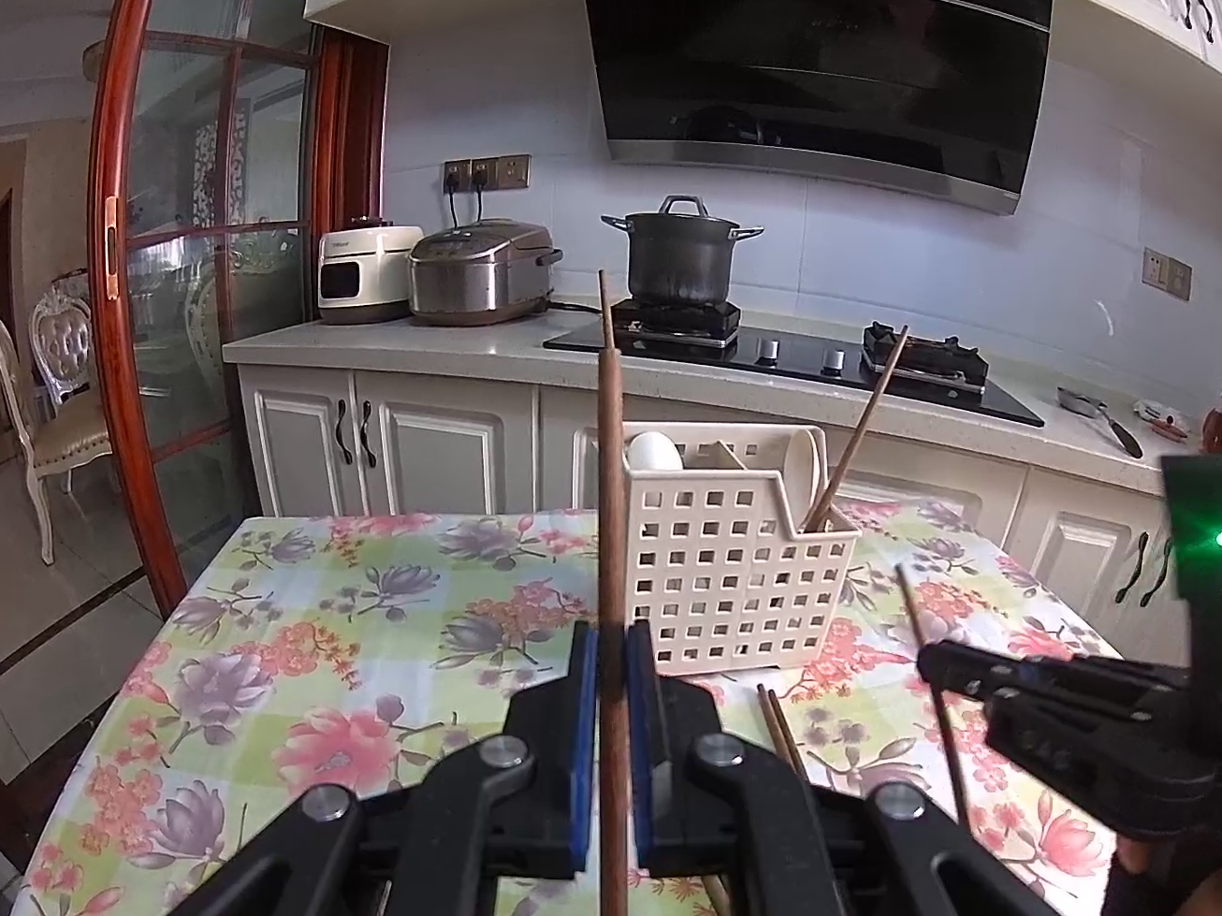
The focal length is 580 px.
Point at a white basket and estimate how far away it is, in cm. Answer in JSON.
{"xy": [732, 585], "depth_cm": 33.1}
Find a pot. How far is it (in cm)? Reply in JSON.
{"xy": [679, 255], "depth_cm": 91.8}
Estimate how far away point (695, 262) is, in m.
0.923
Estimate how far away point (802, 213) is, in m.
1.124
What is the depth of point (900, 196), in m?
1.034
